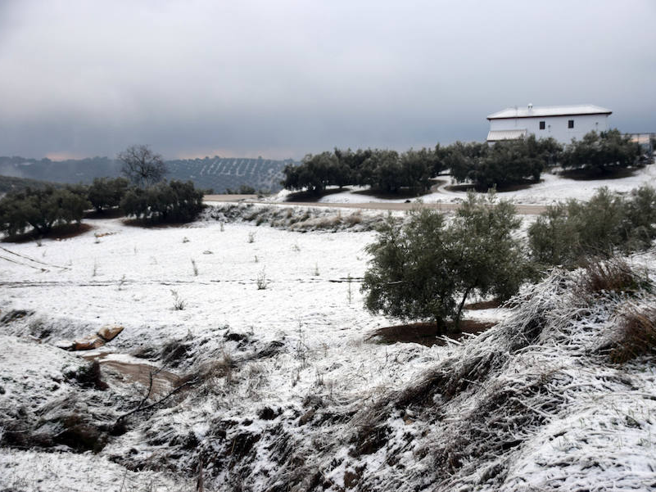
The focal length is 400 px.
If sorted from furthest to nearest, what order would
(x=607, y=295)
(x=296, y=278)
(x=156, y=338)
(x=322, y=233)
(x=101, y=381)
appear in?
(x=322, y=233) → (x=296, y=278) → (x=156, y=338) → (x=101, y=381) → (x=607, y=295)

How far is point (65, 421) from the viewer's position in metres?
5.28

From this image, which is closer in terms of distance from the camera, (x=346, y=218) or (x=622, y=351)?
(x=622, y=351)

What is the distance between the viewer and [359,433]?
13.1ft

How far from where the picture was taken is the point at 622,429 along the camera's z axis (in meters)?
2.20

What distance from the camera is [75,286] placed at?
50.2ft

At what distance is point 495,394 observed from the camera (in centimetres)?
300

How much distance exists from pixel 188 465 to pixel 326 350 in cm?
328

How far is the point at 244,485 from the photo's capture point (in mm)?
4425

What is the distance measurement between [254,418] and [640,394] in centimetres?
422

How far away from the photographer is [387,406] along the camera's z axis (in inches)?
159

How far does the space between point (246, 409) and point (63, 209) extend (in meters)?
30.9

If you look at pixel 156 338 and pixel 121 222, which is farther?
pixel 121 222

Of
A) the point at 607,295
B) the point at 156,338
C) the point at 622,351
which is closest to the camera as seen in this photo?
the point at 622,351

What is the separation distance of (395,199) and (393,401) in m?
29.0

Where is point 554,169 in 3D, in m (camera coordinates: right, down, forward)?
(21.46, -7.20, 36.91)

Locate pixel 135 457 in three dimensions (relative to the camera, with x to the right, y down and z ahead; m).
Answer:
(-2.43, 2.68, 5.09)

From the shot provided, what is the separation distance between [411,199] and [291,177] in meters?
12.4

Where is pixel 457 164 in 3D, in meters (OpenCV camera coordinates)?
(11.42, -7.22, 34.64)

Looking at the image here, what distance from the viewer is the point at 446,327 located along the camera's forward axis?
8.30 meters

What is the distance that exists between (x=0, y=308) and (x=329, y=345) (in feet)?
36.0

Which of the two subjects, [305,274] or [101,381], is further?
[305,274]

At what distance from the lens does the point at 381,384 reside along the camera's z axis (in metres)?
4.89
